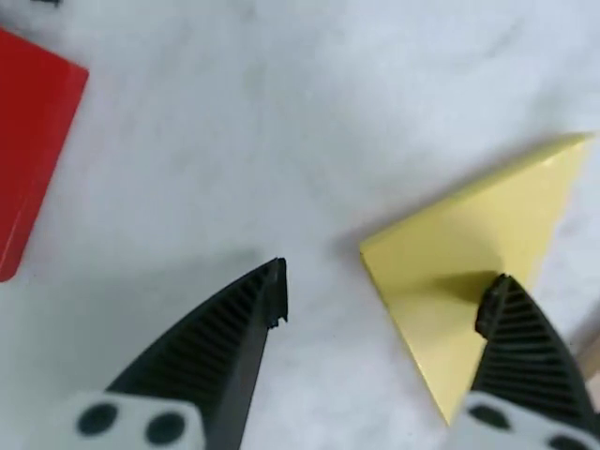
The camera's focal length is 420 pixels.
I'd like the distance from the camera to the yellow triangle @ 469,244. 125 mm
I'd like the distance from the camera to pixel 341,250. 129 mm
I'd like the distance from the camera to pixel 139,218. 130 mm
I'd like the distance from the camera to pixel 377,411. 134 mm
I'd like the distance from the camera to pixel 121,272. 132 mm
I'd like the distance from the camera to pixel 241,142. 126 mm
